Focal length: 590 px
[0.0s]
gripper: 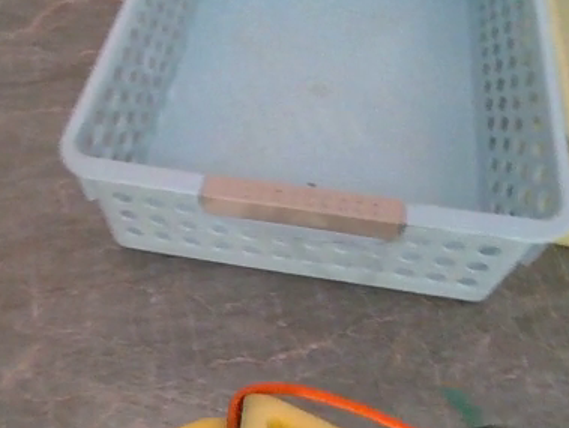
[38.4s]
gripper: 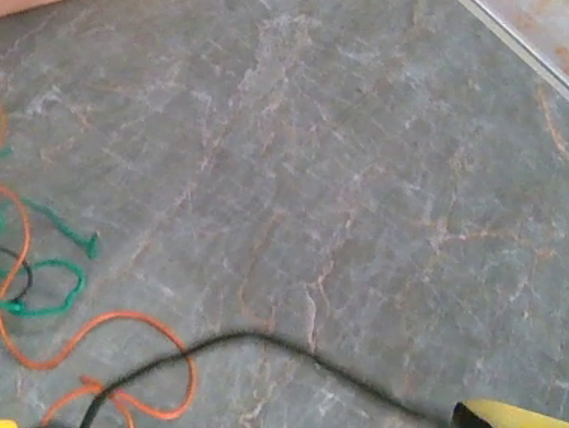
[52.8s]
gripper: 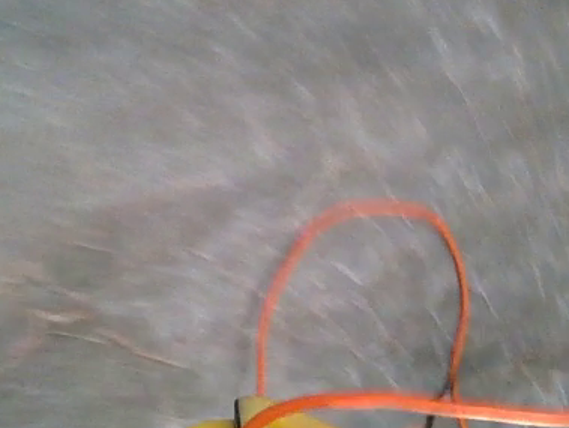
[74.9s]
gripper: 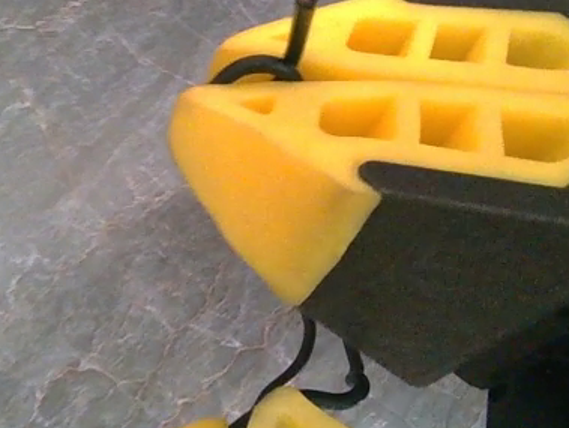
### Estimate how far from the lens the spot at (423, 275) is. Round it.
about 3 in

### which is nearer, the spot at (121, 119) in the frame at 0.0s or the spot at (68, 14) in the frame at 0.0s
the spot at (121, 119) in the frame at 0.0s

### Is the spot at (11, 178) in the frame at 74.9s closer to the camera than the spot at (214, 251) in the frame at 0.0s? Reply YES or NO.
YES

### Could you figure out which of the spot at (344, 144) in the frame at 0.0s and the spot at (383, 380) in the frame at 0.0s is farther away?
the spot at (344, 144) in the frame at 0.0s

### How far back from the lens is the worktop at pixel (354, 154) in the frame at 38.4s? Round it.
about 15 in

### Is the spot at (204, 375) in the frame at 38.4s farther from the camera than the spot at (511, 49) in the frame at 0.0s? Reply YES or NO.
NO

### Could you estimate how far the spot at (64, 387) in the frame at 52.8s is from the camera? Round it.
about 7 in

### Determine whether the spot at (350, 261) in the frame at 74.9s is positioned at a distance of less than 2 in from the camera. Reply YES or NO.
NO

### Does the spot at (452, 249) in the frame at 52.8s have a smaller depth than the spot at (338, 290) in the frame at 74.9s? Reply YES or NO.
NO

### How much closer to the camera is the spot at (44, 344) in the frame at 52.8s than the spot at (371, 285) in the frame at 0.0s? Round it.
5 in

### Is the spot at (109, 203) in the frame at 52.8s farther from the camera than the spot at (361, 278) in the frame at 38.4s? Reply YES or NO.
NO

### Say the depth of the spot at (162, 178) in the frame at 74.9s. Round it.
about 8 in

